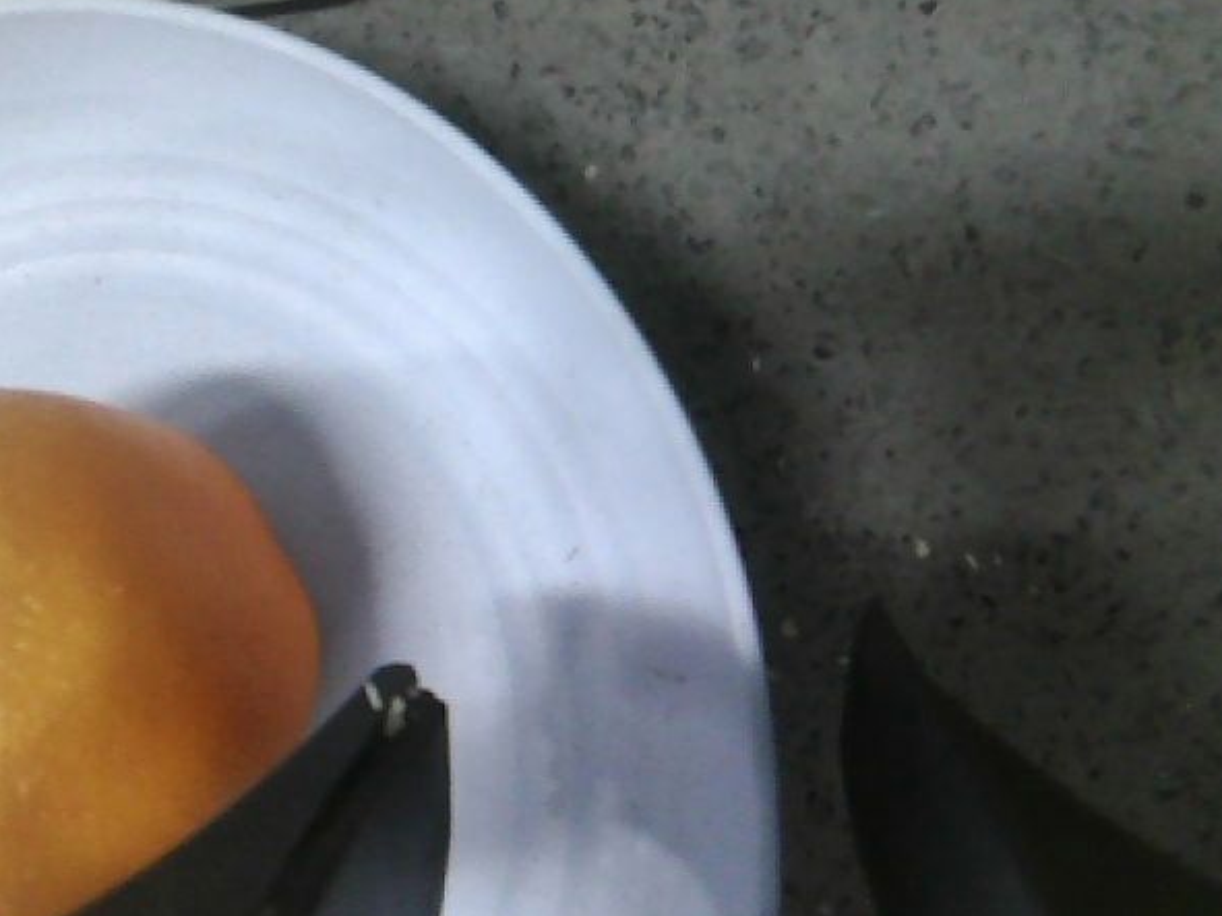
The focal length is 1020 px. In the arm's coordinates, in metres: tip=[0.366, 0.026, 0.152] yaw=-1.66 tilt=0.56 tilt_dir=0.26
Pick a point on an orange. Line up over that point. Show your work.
Orange: at (139, 627)
Spot straight below the gripper: (666, 720)
Offset right in the picture ~ -0.052 m
Offset up in the picture ~ 0.013 m
Picture right, in the arm's axes = (cos(yaw), sin(yaw)) = (cos(-1.66), sin(-1.66)) = (-0.089, -0.996)
Picture up, in the arm's axes = (-sin(yaw), cos(yaw)) = (0.996, -0.089)
Move = offset right * picture right + offset up * picture up = -0.052 * (-0.089, -0.996) + 0.013 * (0.996, -0.089) = (0.018, 0.051) m
New position = tip + move = (0.366, 0.026) + (0.018, 0.051) = (0.384, 0.077) m
Length of the move = sqrt(0.018**2 + 0.051**2) = 0.054 m
Already lined up (within 0.02 m)? 0.054 >= 0.02, so no
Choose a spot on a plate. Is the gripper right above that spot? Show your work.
Plate: at (226, 238)
Spot straight below the gripper: (666, 720)
Offset right in the picture ~ -0.069 m
Offset up in the picture ~ 0.073 m
Picture right, in the arm's axes = (cos(yaw), sin(yaw)) = (cos(-1.66), sin(-1.66)) = (-0.089, -0.996)
Picture up, in the arm's axes = (-sin(yaw), cos(yaw)) = (0.996, -0.089)
Move = offset right * picture right + offset up * picture up = -0.069 * (-0.089, -0.996) + 0.073 * (0.996, -0.089) = (0.079, 0.062) m
New position = tip + move = (0.366, 0.026) + (0.079, 0.062) = (0.445, 0.088) m
Length of the move = sqrt(0.079**2 + 0.062**2) = 0.100 m
Lined up (within 0.02 m)? 0.100 >= 0.02, so no
